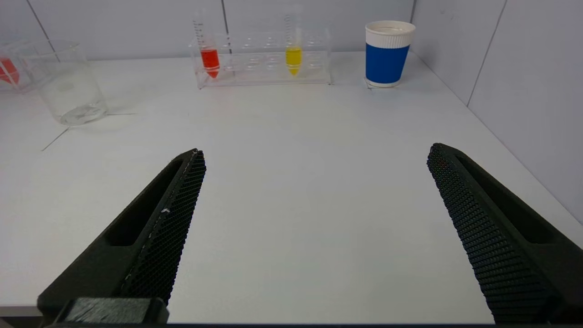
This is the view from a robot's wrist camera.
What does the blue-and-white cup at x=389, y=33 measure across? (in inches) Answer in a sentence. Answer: The width across the blue-and-white cup at x=389, y=33 works out to 2.5 in.
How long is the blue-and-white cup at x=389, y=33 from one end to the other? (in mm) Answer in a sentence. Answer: The longest measurement of the blue-and-white cup at x=389, y=33 is around 108 mm.
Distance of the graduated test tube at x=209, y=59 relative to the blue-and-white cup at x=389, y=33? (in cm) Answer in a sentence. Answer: A straight line from the blue-and-white cup at x=389, y=33 to the graduated test tube at x=209, y=59 would be 29.5 cm long.
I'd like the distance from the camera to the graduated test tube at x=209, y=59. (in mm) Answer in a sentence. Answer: Relative to the camera, the graduated test tube at x=209, y=59 sits at a depth of 507 mm.
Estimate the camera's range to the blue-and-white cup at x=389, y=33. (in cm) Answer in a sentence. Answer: From where the picture was taken, the blue-and-white cup at x=389, y=33 is about 44.3 cm away.
